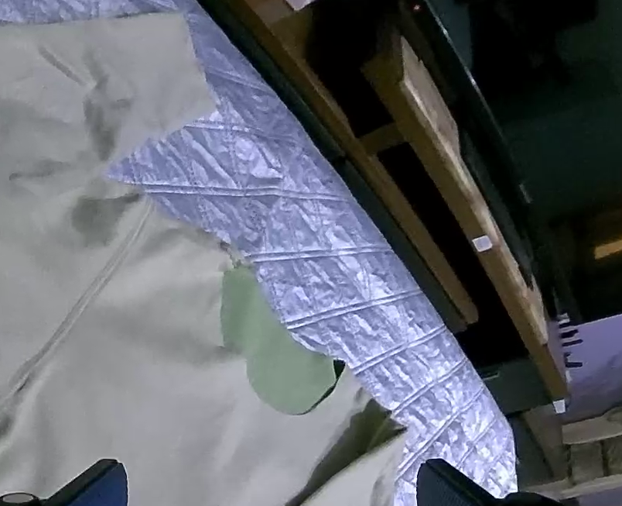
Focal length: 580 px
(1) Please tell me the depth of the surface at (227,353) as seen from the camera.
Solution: 32.4 centimeters
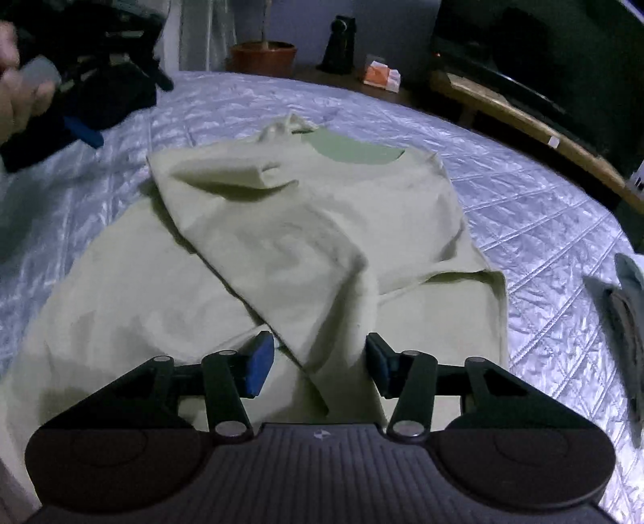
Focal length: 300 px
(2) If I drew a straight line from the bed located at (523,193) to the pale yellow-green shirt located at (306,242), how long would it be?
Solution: 34.8 centimeters
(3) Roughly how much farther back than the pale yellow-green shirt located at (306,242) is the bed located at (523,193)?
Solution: 14.5 centimeters
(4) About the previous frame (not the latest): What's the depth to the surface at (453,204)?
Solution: 112.8 centimeters
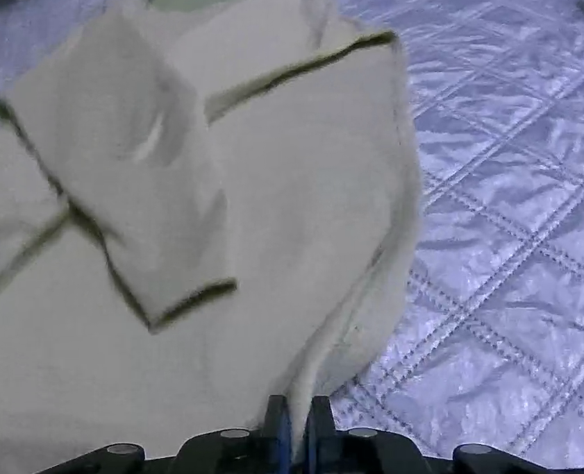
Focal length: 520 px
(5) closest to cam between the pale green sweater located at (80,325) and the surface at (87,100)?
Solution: the pale green sweater located at (80,325)
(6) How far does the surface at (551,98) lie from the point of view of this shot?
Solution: 26.4 centimeters
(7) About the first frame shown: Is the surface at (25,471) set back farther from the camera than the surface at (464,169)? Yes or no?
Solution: no
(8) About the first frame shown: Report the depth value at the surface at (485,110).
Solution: 113.2 centimeters
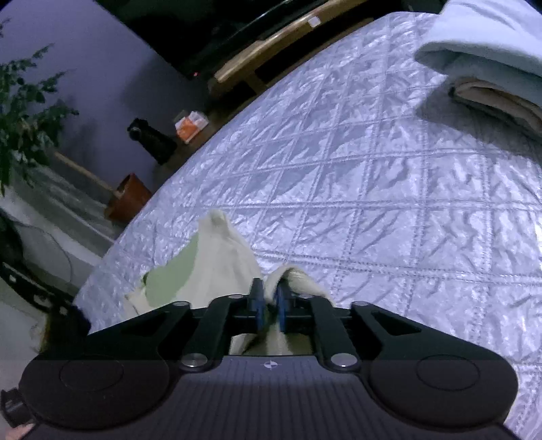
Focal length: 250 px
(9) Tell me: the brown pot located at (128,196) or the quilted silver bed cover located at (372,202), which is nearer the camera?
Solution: the quilted silver bed cover
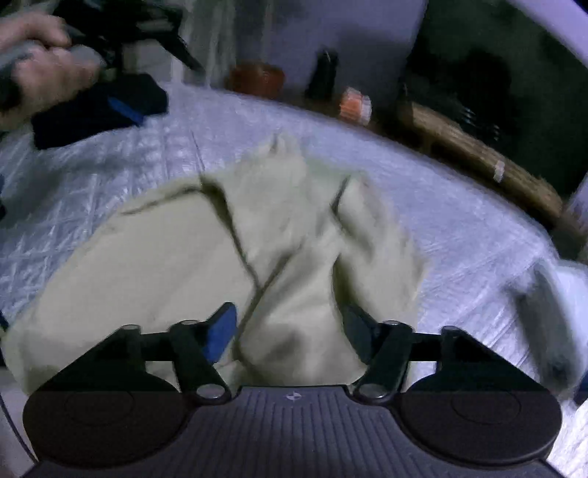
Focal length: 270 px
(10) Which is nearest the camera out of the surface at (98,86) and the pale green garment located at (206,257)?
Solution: the pale green garment located at (206,257)
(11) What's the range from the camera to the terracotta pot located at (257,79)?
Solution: 95.5 centimeters
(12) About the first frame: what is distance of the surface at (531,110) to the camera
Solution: 112.9 centimeters
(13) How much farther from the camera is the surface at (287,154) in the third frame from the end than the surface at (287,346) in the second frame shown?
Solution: 9.2 centimeters
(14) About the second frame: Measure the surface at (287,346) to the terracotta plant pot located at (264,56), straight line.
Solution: 102.7 centimeters
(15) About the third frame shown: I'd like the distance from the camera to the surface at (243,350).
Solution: 18.3 centimeters
